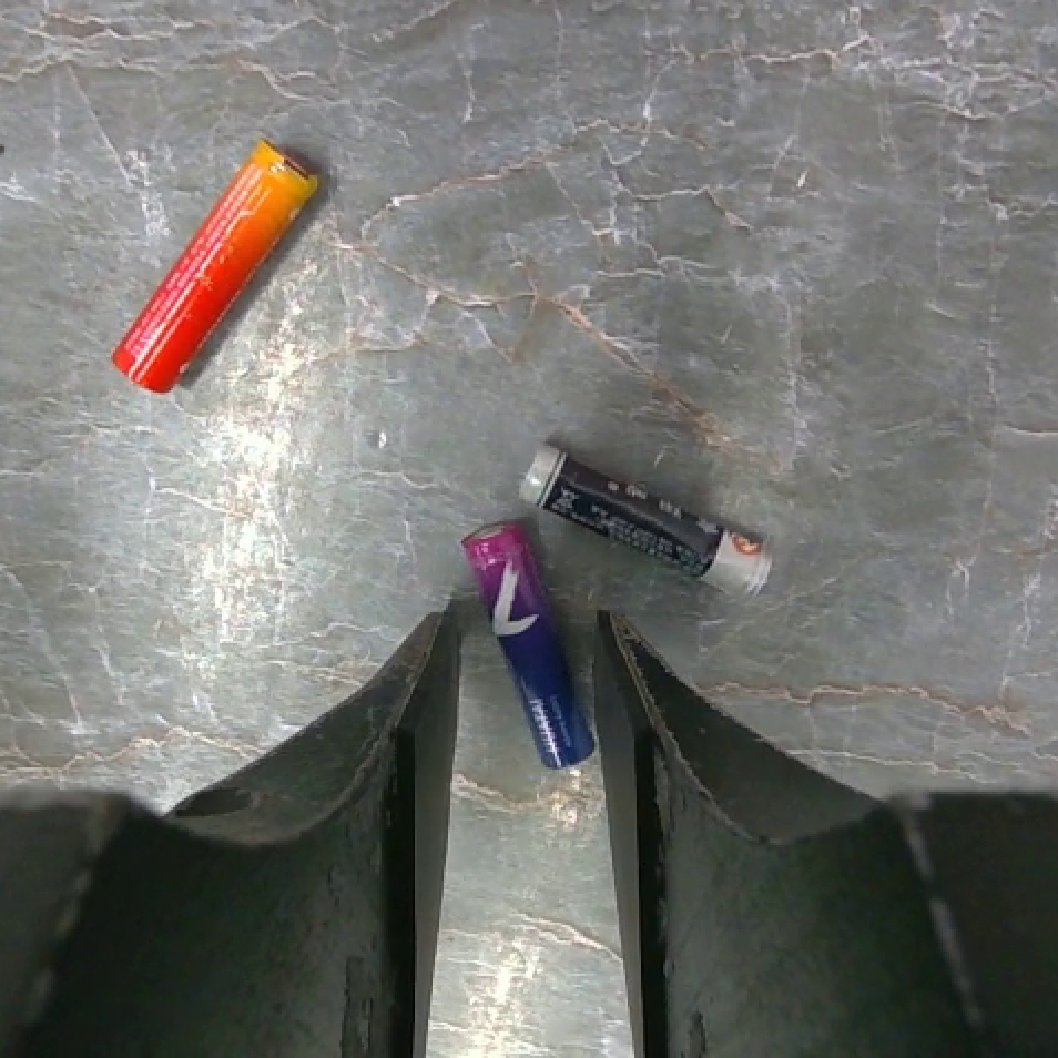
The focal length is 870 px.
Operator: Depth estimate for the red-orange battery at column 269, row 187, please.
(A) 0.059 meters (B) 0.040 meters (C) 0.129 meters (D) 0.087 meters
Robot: (C) 0.129 meters
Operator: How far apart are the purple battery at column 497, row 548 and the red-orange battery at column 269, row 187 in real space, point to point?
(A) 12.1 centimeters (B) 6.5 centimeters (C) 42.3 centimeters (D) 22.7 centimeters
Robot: (B) 6.5 centimeters
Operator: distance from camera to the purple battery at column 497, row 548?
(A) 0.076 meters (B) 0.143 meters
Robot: (B) 0.143 meters
